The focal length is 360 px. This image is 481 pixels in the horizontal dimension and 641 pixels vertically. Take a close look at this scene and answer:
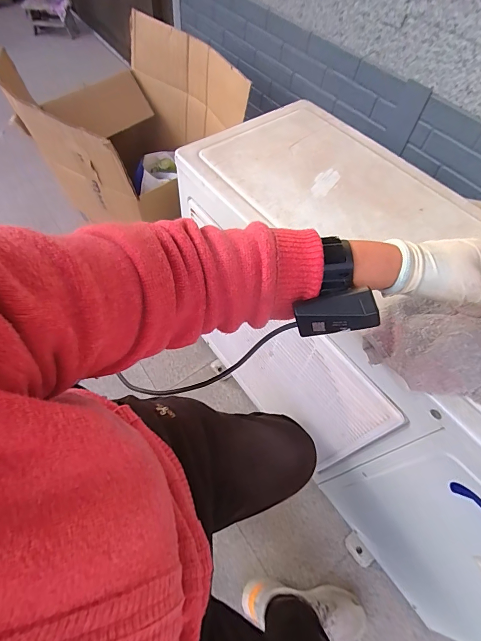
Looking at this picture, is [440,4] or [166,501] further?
[440,4]

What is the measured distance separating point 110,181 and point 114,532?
2.383ft

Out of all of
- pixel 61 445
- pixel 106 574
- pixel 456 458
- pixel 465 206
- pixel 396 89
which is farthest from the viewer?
pixel 396 89

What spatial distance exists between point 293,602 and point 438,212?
0.81m

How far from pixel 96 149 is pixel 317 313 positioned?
23.90 inches

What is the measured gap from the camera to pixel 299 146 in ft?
2.11

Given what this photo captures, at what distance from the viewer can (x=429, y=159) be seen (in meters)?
0.78

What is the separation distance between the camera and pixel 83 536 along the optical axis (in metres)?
0.19

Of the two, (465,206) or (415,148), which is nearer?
(465,206)

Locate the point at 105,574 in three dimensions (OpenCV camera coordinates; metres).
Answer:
(-0.074, 0.136, 0.210)

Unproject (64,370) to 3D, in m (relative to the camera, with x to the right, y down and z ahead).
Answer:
(-0.103, 0.027, 0.210)

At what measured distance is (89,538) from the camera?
195 mm

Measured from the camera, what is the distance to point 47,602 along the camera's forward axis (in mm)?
183

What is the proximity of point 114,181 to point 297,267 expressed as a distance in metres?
0.61

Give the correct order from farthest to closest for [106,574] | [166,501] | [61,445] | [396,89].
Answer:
[396,89] → [166,501] → [106,574] → [61,445]

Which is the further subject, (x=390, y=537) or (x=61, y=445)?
(x=390, y=537)

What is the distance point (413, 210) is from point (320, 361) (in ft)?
0.95

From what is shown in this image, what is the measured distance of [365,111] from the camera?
2.738 ft

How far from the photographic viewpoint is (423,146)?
772 millimetres

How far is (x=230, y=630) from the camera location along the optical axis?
483 millimetres

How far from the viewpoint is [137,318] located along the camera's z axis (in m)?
0.25

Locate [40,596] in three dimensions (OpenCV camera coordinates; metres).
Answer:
(-0.092, 0.124, 0.177)

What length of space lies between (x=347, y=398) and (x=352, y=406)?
0.01 metres
